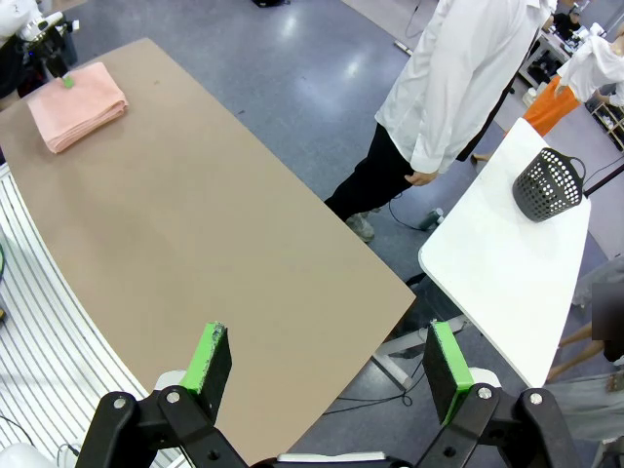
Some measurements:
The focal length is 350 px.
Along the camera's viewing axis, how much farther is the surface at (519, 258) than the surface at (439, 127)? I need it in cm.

21 cm

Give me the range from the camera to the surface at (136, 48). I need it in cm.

94 cm

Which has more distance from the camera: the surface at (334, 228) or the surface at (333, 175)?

the surface at (333, 175)

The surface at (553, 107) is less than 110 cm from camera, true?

no

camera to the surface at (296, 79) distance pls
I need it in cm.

234 cm

